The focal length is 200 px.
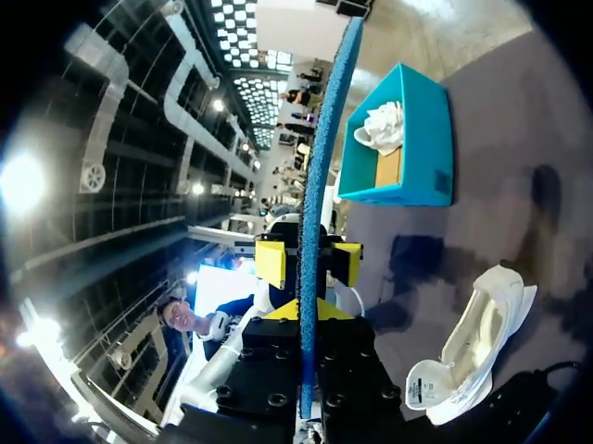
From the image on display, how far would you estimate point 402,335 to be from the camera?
0.389m

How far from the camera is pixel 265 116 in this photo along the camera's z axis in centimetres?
688.6

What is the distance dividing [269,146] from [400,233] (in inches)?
303.66

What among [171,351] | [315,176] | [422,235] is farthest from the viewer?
[171,351]

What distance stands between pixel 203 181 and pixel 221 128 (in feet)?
7.514

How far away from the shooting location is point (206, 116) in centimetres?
522.9

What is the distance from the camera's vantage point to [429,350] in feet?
0.948

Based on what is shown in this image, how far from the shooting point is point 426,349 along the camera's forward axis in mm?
297

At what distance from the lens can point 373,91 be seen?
404mm

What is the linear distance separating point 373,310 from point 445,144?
1.659 feet

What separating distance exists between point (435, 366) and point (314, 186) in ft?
0.875

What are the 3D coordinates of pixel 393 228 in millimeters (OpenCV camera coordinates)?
(243, 4, 532)

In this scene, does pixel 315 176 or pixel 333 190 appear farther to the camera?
pixel 333 190

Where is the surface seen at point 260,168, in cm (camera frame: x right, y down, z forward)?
(-193.6, -233.0, 732.5)

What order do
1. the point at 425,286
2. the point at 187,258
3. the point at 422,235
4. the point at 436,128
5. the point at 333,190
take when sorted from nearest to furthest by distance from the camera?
the point at 436,128 → the point at 425,286 → the point at 422,235 → the point at 333,190 → the point at 187,258

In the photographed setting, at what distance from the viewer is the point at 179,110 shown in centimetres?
379.0

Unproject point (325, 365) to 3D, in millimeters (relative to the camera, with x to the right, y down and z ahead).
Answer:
(6, 54, 62)

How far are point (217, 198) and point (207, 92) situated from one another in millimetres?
4111

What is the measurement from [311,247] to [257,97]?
8300 millimetres

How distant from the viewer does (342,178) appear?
64.3cm

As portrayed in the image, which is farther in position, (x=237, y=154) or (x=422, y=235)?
(x=237, y=154)

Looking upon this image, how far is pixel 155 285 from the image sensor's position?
434.3cm

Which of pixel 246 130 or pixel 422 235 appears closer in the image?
pixel 422 235
